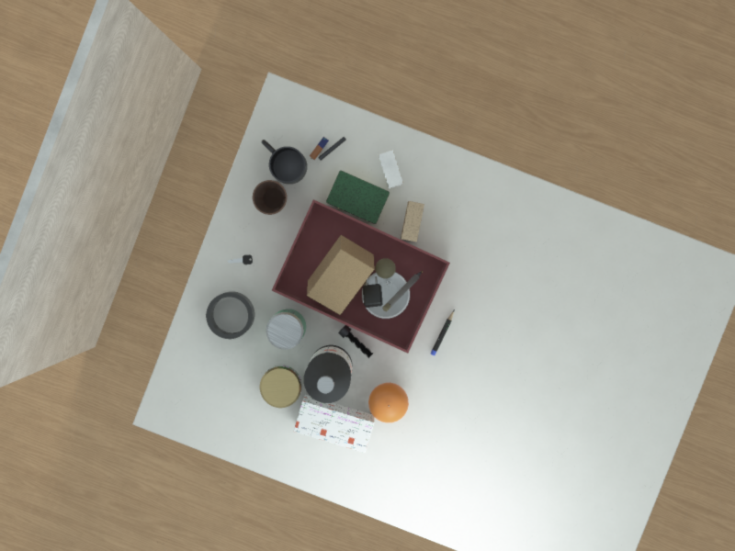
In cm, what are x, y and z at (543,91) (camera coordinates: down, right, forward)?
(-49.0, 46.8, 330.6)

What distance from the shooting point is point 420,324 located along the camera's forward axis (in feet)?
8.13

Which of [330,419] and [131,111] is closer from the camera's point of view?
[330,419]

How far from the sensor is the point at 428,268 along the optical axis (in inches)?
100.18

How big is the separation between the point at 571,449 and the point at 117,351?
1348mm

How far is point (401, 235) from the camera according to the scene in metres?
2.46

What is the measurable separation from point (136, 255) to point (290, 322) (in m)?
1.01

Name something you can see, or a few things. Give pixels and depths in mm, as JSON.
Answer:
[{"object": "can", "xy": [280, 386], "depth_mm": 2522}]

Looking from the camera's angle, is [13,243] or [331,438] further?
[331,438]

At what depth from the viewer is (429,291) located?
2.55 m

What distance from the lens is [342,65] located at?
330.5 centimetres

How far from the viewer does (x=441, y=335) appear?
254.2cm

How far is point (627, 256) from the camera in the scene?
2.54 m

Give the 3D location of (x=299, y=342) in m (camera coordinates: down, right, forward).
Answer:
(0.131, -0.135, 2.446)

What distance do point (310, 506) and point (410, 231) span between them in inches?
45.73

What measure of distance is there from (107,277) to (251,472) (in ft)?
2.16

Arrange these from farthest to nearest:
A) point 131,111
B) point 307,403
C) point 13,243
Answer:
1. point 131,111
2. point 307,403
3. point 13,243

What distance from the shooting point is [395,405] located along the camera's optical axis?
2484mm
